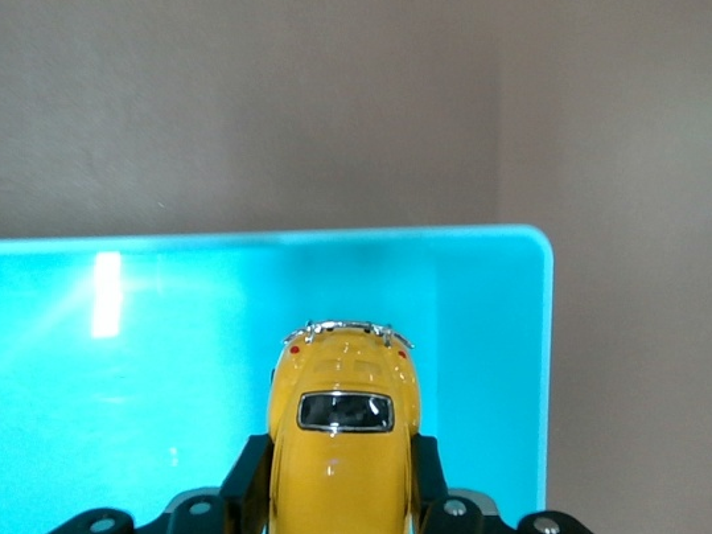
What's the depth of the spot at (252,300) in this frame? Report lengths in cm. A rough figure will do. 28cm
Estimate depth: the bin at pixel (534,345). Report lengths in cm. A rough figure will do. 21cm
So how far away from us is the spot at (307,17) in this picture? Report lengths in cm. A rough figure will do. 27cm
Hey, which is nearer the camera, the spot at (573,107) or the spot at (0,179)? the spot at (0,179)
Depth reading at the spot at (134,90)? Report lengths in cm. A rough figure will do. 26cm
